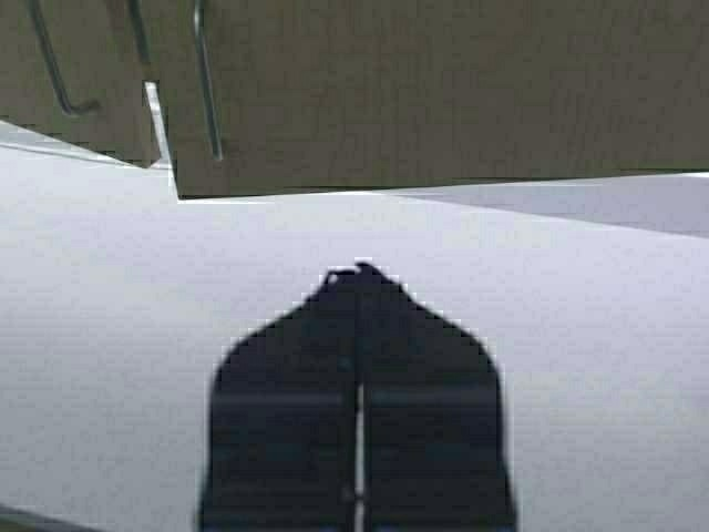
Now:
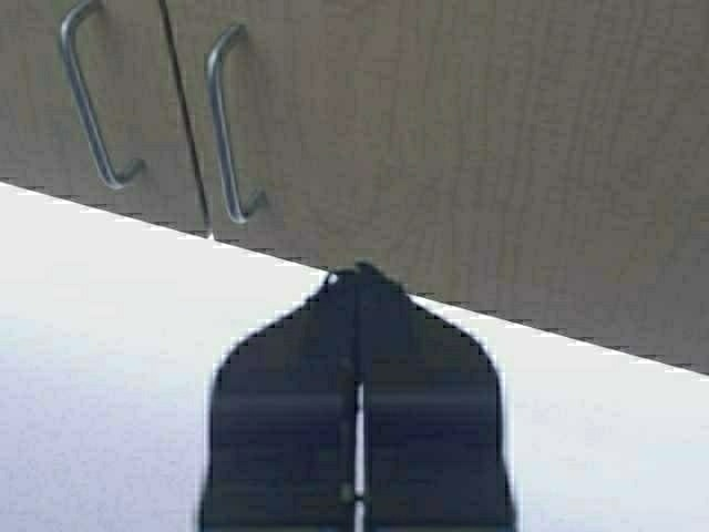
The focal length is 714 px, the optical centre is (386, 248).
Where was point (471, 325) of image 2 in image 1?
[422, 220]
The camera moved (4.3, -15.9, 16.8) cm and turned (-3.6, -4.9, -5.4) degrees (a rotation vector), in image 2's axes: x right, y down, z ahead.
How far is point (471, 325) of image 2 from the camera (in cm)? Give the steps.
Match in image 1: (422, 220)
Lens distortion: small
Without the rotation = (422, 220) rotated by (3.6, 4.9, 5.4) degrees = (489, 181)
Parallax in y = 181 − 325 = -144 px
Pixels from centre = 181 − 248 = -67 px
Depth = (focal length × move down − pixels from centre × move ahead) ÷ parallax = (714 × (-15.9) − (-67) × 16.8) ÷ (-144) = (-11352.6 − (-1125.6)) ÷ (-144) = -10227 ÷ (-144) = 71.0 cm
